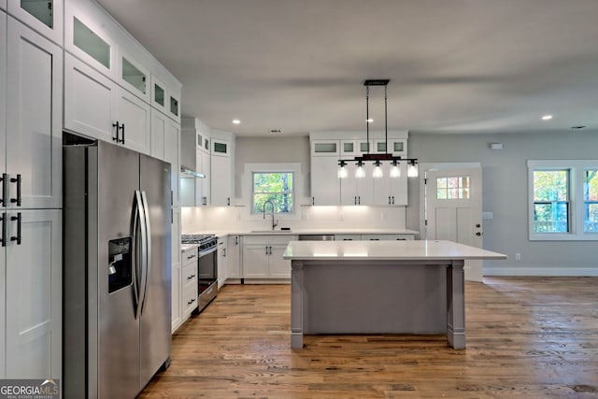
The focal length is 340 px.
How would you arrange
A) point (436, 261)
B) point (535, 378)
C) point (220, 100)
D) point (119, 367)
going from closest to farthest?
point (119, 367) → point (535, 378) → point (436, 261) → point (220, 100)

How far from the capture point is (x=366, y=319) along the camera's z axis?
11.0ft

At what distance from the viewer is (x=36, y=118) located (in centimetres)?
162

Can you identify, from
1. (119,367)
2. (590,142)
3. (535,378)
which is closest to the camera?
(119,367)

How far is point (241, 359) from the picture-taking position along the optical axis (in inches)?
112

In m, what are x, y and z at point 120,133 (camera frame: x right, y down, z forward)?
(-1.26, -0.47, 2.37)

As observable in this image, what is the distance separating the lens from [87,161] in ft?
5.82

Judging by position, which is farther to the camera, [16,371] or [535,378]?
[535,378]

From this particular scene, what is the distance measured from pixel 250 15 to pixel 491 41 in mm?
1837

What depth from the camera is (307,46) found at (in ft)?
8.71

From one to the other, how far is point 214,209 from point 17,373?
4603 mm

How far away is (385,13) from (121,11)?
1723 millimetres

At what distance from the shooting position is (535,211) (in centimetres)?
601

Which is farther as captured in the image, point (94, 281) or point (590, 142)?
point (590, 142)

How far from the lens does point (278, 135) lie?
19.7 feet

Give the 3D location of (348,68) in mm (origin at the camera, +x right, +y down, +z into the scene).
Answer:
(452, -1204, 3092)

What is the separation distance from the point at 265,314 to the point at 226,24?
10.0ft

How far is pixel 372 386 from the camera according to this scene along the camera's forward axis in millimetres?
2408

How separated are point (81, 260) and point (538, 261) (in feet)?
22.5

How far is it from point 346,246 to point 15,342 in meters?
2.74

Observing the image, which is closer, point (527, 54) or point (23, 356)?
point (23, 356)

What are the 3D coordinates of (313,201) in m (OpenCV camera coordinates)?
(0.25, 0.03, 5.81)

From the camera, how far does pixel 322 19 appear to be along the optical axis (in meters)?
2.27
